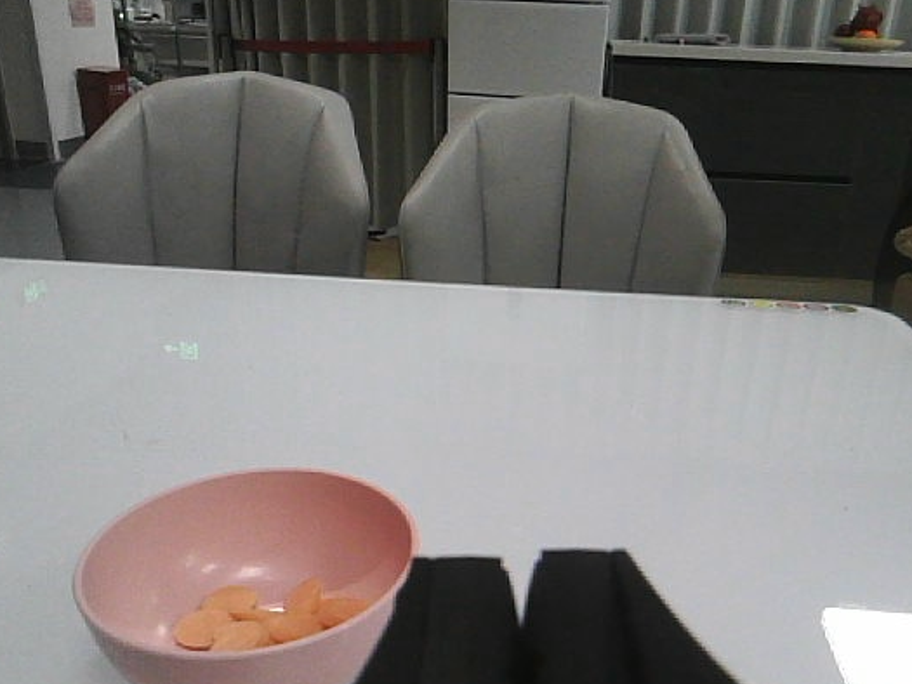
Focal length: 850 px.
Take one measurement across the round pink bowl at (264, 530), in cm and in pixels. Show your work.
Physical size ≈ 12.9 cm
Edge pixels: (97, 643), (417, 536)
Size in pixels = sqrt((417 - 97)^2 + (643 - 536)^2) = 337 px
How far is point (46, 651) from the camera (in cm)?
38.0
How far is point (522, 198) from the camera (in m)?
1.29
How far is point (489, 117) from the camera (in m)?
1.28
